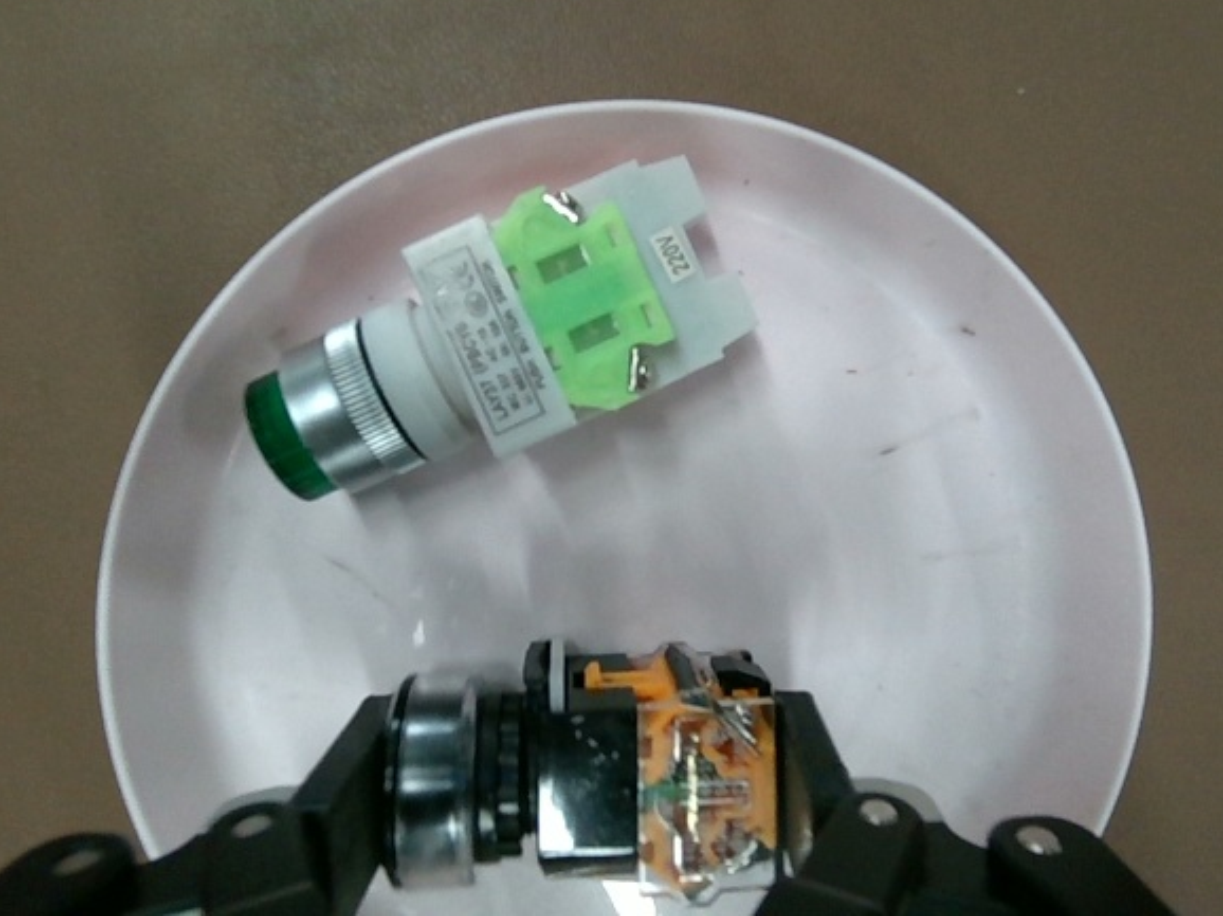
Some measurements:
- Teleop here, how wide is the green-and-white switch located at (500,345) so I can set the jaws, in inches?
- 1.4 in
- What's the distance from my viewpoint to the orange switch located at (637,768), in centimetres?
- 12.8 cm
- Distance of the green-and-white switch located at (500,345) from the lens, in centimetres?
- 12.8 cm
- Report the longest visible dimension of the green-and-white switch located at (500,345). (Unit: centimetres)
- 7.7 cm
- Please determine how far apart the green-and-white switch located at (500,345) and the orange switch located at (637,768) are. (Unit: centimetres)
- 7.0 cm
